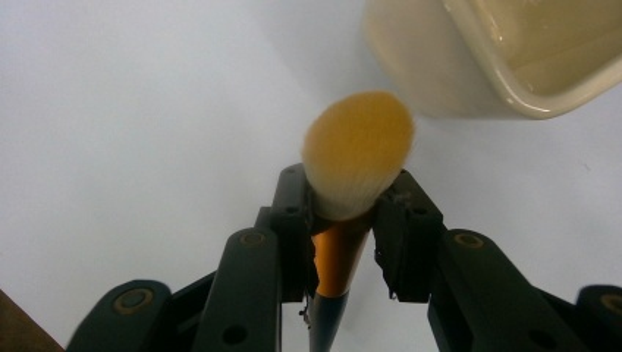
Prompt: Depth of the surface at (56, 189) from the viewer? Answer in inches. Roughly is fine. Say it as you would aloud.
Response: Eight inches

Prompt: Where along the depth axis is the surface at (203, 85), counting from the camera? Answer in inches. Roughly is fine. Say it as you would aloud.
Response: Eight inches

Prompt: I want to know how far the surface at (129, 279) is from the camera. Answer in inches. Roughly is fine. Say it as you would aloud.
Response: Nine inches

Prompt: Work out how far the surface at (97, 184) is from the camera's viewpoint. Answer in inches. Roughly is fine. Say it as you would aloud.
Response: Eight inches

Prompt: Which is closest to the camera between the surface at (154, 141) and the surface at (289, 286)?
Response: The surface at (289, 286)

Prompt: Find the distance between the surface at (203, 85) and the surface at (179, 187). Answer in inches. Roughly is fine. Say it as you would aloud.
Response: Three inches

